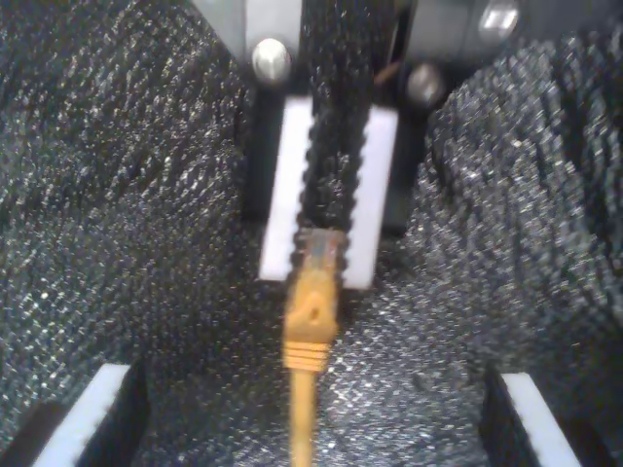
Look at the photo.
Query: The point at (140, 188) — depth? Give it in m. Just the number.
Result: 0.420
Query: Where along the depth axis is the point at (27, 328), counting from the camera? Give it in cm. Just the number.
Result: 42.2
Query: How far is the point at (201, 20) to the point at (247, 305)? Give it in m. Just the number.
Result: 0.202
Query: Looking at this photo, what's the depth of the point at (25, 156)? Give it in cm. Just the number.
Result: 42.5
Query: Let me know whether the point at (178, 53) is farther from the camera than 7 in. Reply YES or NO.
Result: YES
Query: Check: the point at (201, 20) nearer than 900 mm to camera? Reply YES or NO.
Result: YES
